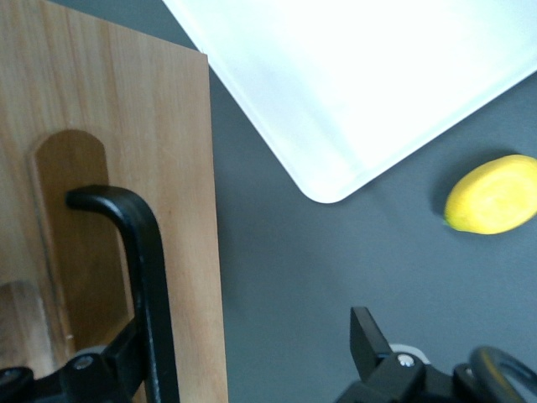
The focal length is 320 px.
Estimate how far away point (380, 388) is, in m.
0.08
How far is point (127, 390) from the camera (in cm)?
10.9
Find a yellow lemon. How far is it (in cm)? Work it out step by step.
Position in the image: (492, 201)
Endpoints: (490, 161), (490, 233)
Size in pixels = 233 - 161 = 72 px
True size: about 6.2 cm
Distance from the camera = focal length * true size / size in pixels = 320 * 6.2 / 72 = 27.6 cm
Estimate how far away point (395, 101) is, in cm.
31.1
